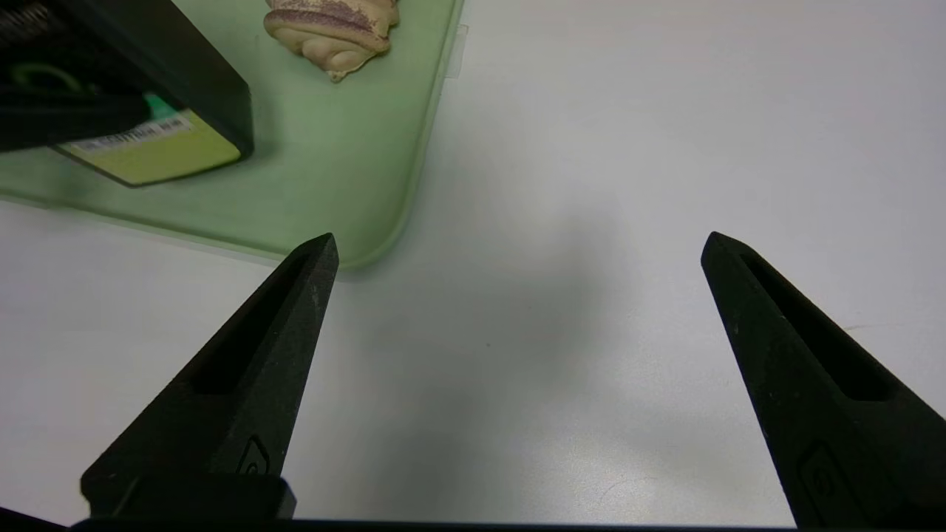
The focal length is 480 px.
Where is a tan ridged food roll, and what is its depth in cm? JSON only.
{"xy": [333, 30], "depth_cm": 21.5}
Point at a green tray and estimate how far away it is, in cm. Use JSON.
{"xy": [327, 179], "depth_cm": 23.7}
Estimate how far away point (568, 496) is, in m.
0.205
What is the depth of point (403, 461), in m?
0.214
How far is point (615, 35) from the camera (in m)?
0.239
